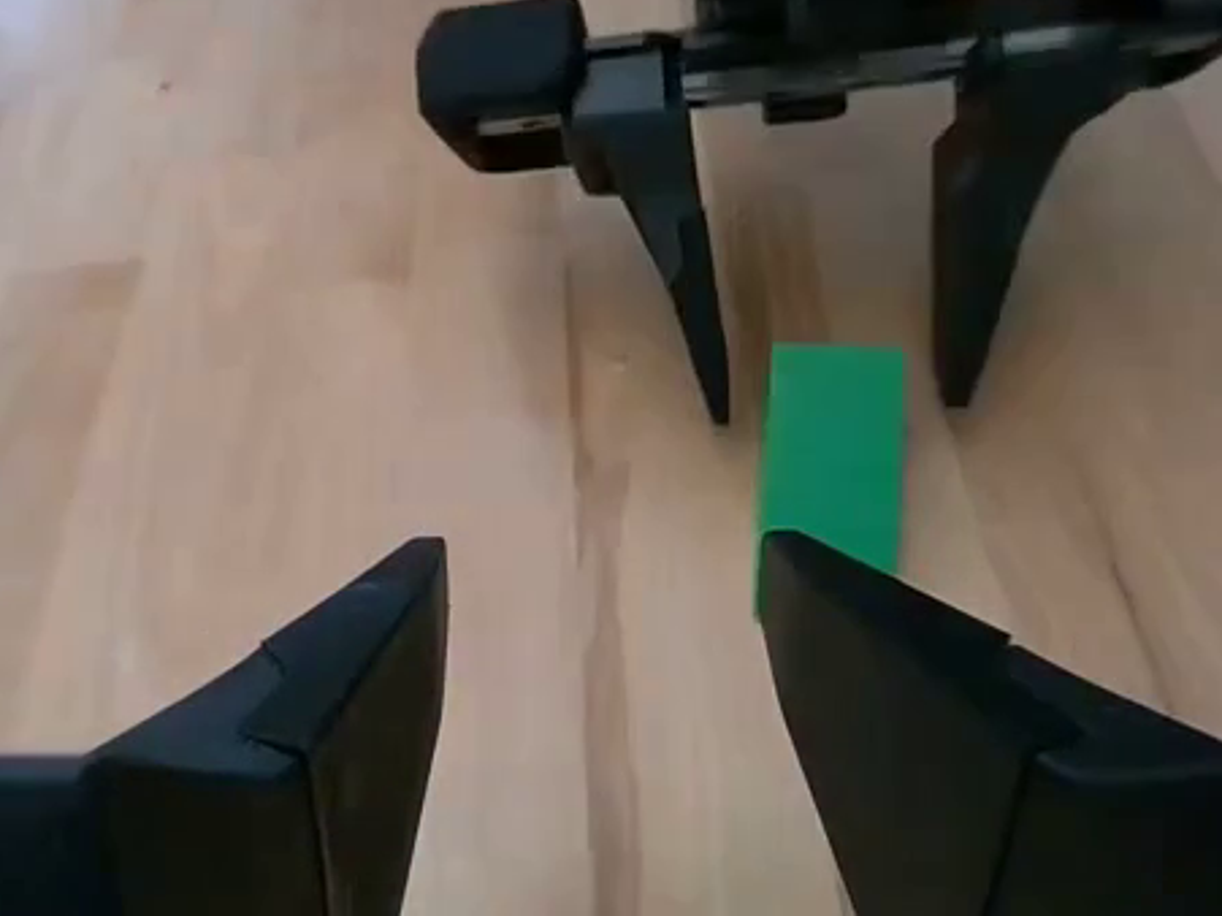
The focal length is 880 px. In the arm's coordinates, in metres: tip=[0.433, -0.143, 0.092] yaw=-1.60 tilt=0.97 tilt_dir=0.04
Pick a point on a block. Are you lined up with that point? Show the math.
Block: pixel (833, 445)
Going straight down, the gripper lands at: (615, 788)
Error right in the picture ≈ 0.054 m
Error up in the picture ≈ 0.067 m
Picture right, in the arm's axes = (cos(yaw), sin(yaw)) = (cos(-1.60), sin(-1.60)) = (-0.029, -1.000)
Picture up, in the arm's axes = (-sin(yaw), cos(yaw)) = (1.000, -0.029)
Move = error right · picture right + error up · picture up = 0.054 · (-0.029, -1.000) + 0.067 · (1.000, -0.029) = (0.065, -0.056) m
New position = tip + move = (0.433, -0.143) + (0.065, -0.056) = (0.498, -0.199) m
Length of the move = √(0.065² + (-0.056)²) = 0.086 m
Lined up (within 0.02 m)? 0.086 ≥ 0.02, so no
